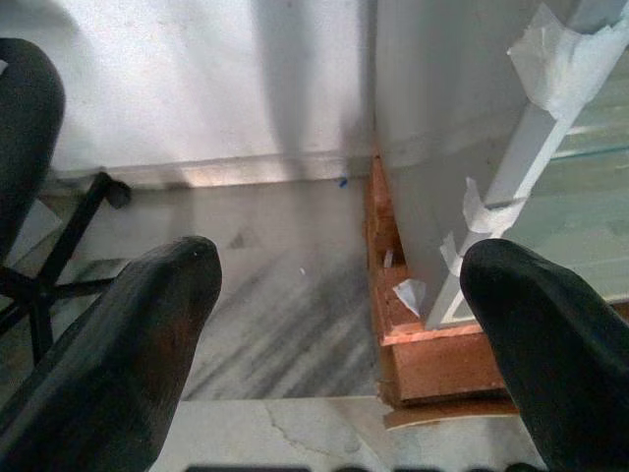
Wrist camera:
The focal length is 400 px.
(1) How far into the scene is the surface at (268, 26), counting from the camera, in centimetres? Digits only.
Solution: 60.4
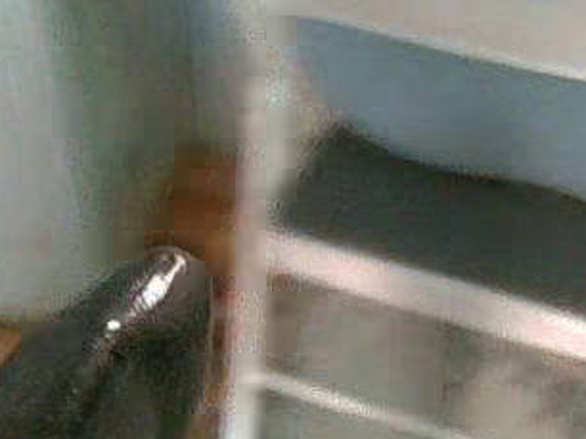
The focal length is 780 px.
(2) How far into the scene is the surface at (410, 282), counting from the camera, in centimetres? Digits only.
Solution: 63.4
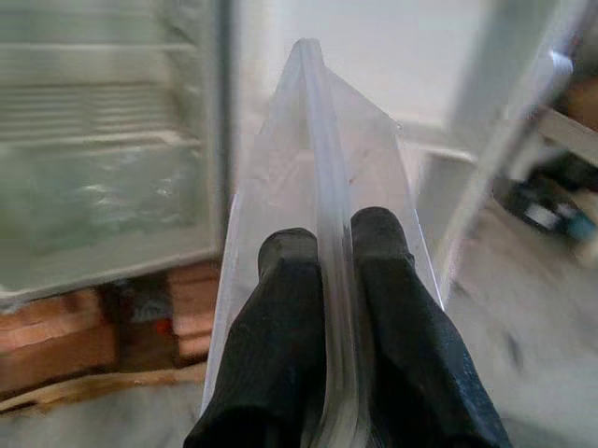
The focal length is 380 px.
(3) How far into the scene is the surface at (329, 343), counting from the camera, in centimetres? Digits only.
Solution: 7.1
